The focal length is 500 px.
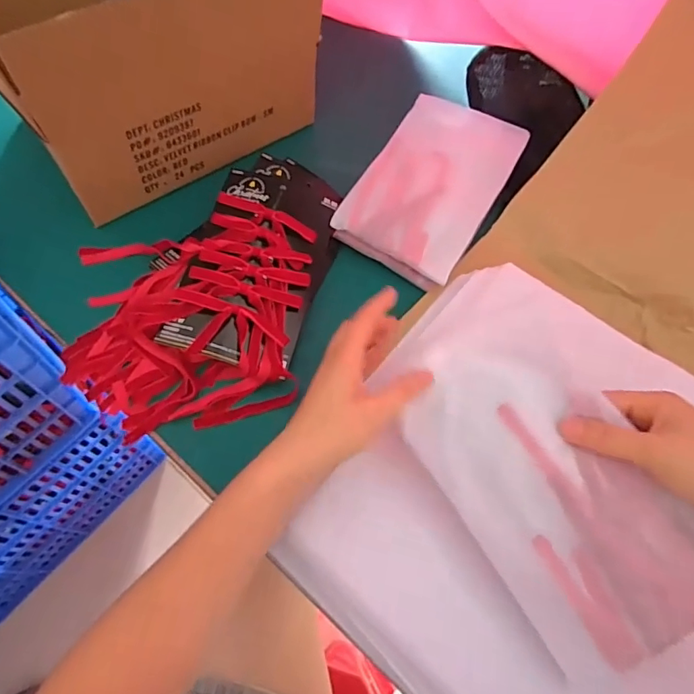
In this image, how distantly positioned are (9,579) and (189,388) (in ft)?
2.52

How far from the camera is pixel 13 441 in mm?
667

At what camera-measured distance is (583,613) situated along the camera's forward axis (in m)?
0.34

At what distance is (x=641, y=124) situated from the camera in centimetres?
50.3

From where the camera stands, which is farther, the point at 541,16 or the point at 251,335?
the point at 541,16

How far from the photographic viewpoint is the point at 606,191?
0.52 metres

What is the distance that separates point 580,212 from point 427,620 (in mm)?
406

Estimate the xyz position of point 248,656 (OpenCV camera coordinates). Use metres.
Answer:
(-0.102, 0.307, 0.533)

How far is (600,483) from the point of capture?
350mm

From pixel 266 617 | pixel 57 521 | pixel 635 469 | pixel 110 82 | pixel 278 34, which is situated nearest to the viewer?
pixel 635 469

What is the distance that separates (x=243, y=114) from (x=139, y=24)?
0.515 ft

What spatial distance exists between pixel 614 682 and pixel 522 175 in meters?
0.47

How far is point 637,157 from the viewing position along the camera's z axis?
19.98 inches

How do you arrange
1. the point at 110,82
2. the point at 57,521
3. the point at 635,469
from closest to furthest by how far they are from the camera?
the point at 635,469 < the point at 110,82 < the point at 57,521

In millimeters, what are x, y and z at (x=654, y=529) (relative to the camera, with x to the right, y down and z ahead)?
(188, 109, 339)

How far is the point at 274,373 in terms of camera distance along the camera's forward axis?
17.52 inches

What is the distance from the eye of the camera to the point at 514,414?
367 mm

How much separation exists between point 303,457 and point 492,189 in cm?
35.6

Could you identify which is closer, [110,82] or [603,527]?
[603,527]

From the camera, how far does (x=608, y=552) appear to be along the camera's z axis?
34.2 centimetres

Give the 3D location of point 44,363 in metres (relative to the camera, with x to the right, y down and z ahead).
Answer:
(-0.388, 0.019, 0.619)

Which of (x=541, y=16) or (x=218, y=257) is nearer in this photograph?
(x=218, y=257)

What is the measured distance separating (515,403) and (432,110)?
0.37 metres
